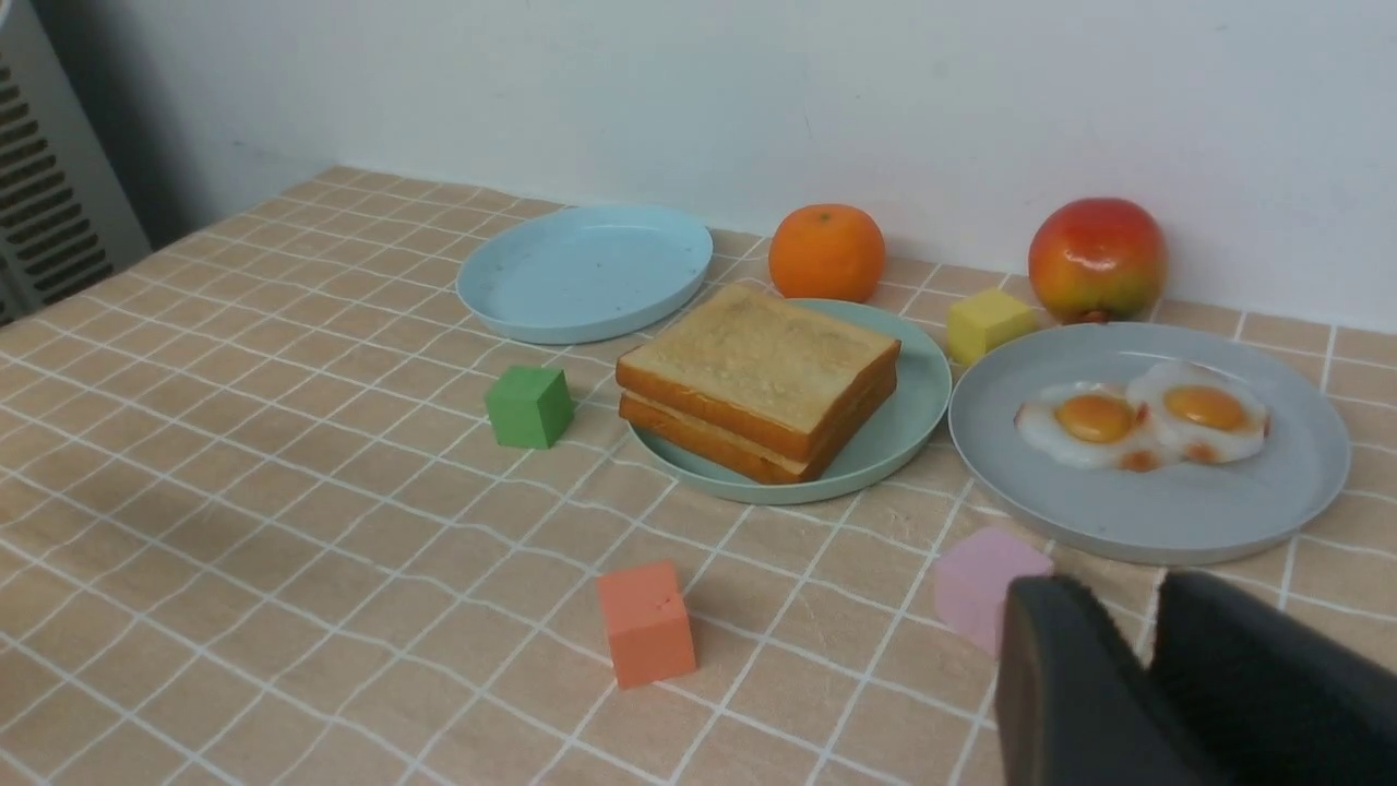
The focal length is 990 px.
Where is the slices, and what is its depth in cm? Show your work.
Position in the image: (759, 355)
Endpoints: (648, 342), (862, 423)
Span in pixels = √((862 − 648)² + (423 − 342)²) = 229 px
True span ≈ 12.5 cm
Depth = focal length × true span ÷ span in pixels = 990 × 12.5 ÷ 229 = 54.0 cm
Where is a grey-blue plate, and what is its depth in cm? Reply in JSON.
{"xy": [1145, 525], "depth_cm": 46.9}
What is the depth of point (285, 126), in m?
0.999
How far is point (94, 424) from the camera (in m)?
0.649
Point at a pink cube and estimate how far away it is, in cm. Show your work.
Position in the image: (971, 584)
Endpoints: (951, 629), (1015, 534)
Span in pixels = √((1015 − 951)² + (629 − 534)²) = 115 px
True span ≈ 5.0 cm
Depth = focal length × true span ÷ span in pixels = 990 × 5.0 ÷ 115 = 43.0 cm
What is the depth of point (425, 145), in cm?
91.1
